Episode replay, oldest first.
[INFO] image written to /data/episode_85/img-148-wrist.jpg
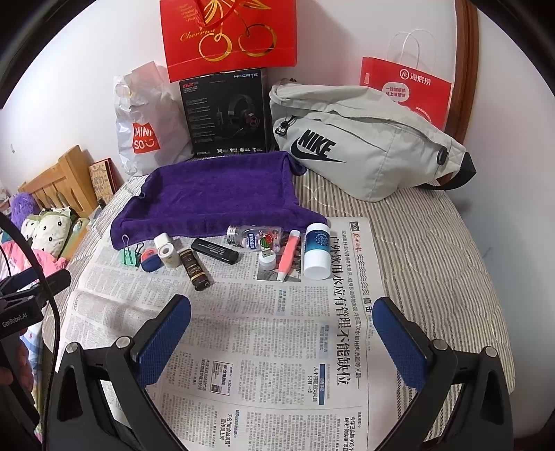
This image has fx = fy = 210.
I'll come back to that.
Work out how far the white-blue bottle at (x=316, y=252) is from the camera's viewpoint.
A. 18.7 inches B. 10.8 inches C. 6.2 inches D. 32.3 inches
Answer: B
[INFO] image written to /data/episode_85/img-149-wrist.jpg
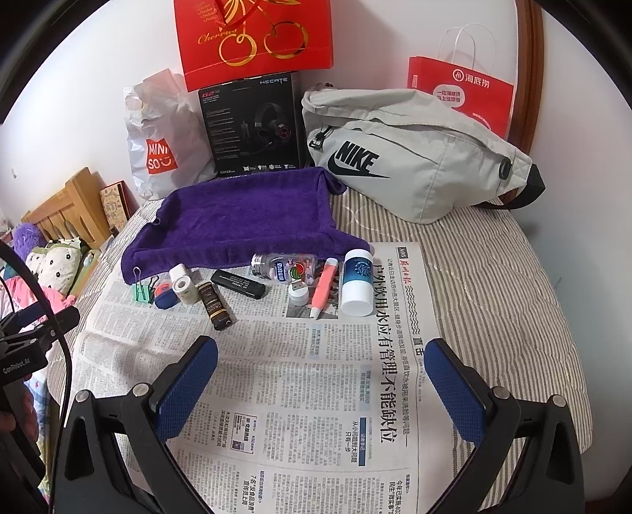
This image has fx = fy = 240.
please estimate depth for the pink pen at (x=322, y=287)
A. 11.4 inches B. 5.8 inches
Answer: A
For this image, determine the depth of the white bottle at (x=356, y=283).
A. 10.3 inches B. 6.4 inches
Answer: A
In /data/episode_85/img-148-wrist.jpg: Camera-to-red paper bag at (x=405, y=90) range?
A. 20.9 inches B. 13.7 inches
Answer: B
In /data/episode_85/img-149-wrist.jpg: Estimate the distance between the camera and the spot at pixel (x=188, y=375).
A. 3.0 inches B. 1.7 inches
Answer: A
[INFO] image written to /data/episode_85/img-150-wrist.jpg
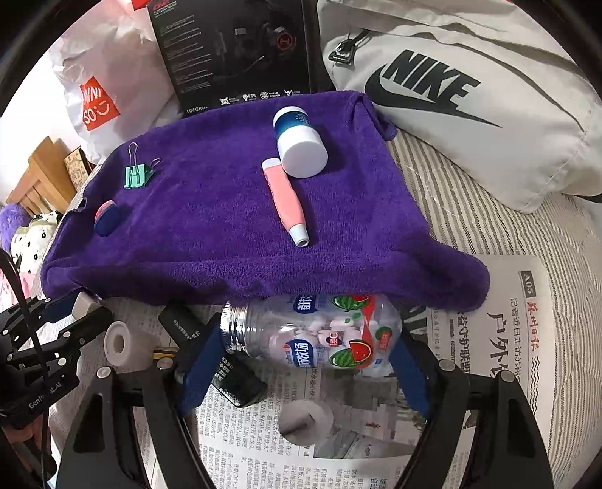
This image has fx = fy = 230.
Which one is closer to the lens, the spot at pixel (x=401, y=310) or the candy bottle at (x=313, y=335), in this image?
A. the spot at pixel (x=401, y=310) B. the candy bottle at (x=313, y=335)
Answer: B
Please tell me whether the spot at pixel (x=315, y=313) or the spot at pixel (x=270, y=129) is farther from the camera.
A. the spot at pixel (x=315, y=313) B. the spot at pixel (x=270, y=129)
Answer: B
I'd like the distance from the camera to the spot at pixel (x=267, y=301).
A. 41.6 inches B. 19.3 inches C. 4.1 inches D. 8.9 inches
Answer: C
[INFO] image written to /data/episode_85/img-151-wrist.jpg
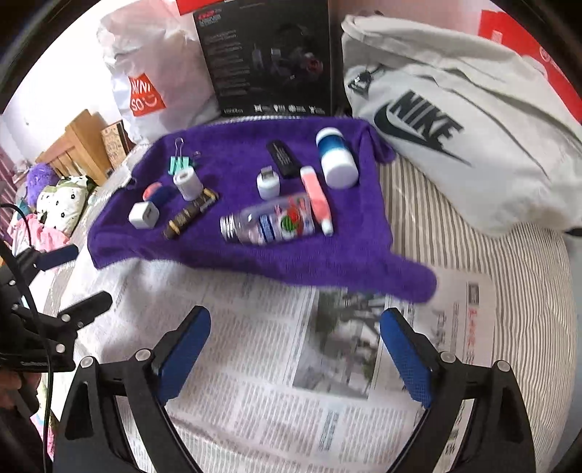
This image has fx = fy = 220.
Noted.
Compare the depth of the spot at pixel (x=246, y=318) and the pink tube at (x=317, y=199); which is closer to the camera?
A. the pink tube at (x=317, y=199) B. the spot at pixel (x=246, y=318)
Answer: B
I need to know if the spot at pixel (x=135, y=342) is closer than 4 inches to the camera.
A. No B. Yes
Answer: A
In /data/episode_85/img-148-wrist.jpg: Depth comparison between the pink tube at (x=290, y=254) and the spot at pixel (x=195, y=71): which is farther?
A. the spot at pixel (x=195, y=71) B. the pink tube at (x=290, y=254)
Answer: A
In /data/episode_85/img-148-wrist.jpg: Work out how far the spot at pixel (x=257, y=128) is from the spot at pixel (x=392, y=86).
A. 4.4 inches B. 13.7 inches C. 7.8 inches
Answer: B
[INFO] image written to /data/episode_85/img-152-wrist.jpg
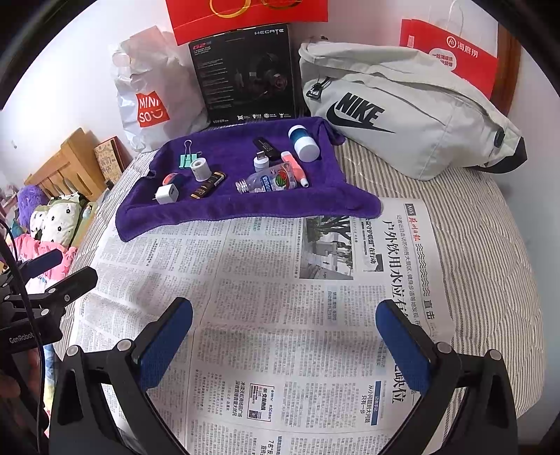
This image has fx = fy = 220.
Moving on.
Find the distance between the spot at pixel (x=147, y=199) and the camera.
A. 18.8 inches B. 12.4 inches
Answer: B
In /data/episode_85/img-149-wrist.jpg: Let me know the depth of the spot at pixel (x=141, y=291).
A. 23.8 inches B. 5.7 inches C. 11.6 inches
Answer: C
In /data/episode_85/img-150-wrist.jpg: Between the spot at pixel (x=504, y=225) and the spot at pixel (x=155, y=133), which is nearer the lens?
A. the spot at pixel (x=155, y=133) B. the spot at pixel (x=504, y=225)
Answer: B
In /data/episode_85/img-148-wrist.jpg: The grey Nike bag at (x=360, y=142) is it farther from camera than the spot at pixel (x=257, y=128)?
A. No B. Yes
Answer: A
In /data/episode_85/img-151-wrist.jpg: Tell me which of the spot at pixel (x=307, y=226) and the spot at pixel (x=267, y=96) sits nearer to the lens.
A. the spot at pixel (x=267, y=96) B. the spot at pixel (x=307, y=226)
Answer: B
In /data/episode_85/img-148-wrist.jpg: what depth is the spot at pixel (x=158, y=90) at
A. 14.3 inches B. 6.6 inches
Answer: A
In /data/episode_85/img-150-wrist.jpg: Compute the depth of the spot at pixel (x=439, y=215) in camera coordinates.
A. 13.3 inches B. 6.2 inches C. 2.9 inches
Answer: B
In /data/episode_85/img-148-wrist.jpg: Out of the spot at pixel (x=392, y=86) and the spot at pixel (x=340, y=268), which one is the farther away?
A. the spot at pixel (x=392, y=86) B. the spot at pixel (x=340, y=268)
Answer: A
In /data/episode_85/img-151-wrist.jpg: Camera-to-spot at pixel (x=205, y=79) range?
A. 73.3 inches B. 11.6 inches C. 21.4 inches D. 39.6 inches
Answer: B
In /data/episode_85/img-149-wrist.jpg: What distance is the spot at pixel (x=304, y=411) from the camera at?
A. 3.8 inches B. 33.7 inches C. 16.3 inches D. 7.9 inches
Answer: D
